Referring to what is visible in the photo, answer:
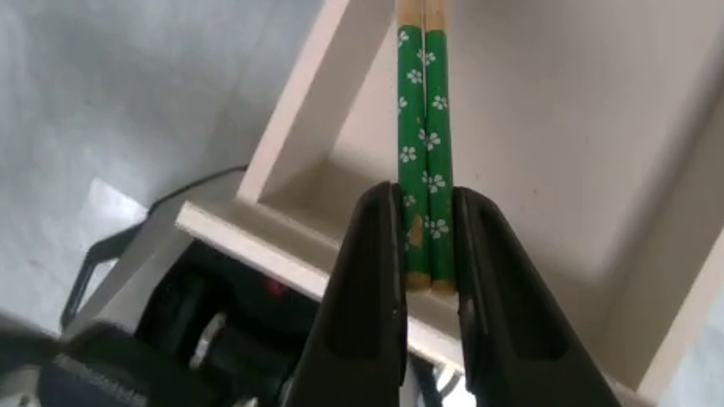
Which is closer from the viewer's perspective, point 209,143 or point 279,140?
point 279,140

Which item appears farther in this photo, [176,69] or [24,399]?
[176,69]

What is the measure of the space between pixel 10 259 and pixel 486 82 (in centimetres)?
101.6

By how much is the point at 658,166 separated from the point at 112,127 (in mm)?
924

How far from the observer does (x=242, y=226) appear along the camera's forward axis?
35.9 centimetres

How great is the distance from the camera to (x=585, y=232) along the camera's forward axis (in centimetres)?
47.0

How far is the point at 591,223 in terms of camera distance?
0.47 metres

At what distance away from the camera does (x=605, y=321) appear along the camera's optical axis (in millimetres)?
448

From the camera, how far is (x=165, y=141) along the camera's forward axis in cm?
96.8

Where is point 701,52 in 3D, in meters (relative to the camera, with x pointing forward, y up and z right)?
(0.443, 0.136, 0.305)

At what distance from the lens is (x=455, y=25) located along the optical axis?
0.49 meters

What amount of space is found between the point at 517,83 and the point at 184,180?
68.2 cm

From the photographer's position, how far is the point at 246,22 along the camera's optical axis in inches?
36.55

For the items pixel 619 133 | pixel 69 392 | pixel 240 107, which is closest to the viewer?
pixel 69 392

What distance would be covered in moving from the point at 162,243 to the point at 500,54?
522 millimetres

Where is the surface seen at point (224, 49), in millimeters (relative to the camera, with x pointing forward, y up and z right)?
(941, 280, -248)

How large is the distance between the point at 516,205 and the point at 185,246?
0.47 metres

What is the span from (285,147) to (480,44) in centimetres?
22.7

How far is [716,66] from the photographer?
0.44m

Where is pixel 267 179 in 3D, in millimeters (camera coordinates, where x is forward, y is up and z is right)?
(384, 18, -70)

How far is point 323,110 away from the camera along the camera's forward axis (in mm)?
427

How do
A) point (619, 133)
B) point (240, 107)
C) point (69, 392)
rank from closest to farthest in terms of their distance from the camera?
point (69, 392)
point (619, 133)
point (240, 107)

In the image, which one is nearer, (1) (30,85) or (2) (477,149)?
(2) (477,149)
